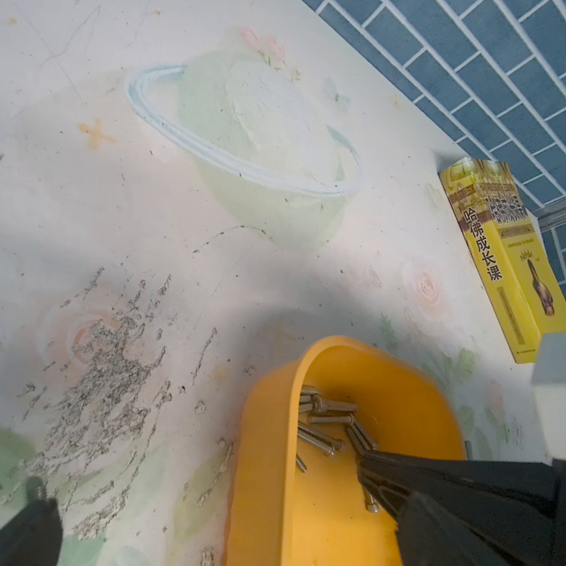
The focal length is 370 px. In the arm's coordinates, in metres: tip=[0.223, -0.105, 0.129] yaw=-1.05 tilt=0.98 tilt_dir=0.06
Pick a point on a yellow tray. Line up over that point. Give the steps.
Yellow tray: at (307, 545)
Spot straight below the gripper: (93, 473)
Offset right in the picture ≈ 0.143 m
Offset up in the picture ≈ -0.045 m
Picture right, in the arm's axes = (cos(yaw), sin(yaw)) = (cos(-1.05), sin(-1.05)) = (0.498, -0.867)
Picture up, in the arm's axes = (-sin(yaw), cos(yaw)) = (0.867, 0.498)
Move = offset right × picture right + offset up × picture up = 0.143 × (0.498, -0.867) + (-0.045) × (0.867, 0.498) = (0.032, -0.146) m
New position = tip + move = (0.223, -0.105) + (0.032, -0.146) = (0.255, -0.251) m
Length of the move = √(0.032² + (-0.146)²) = 0.149 m
Lined up already (within 0.02 m)? 0.149 ≥ 0.02, so no
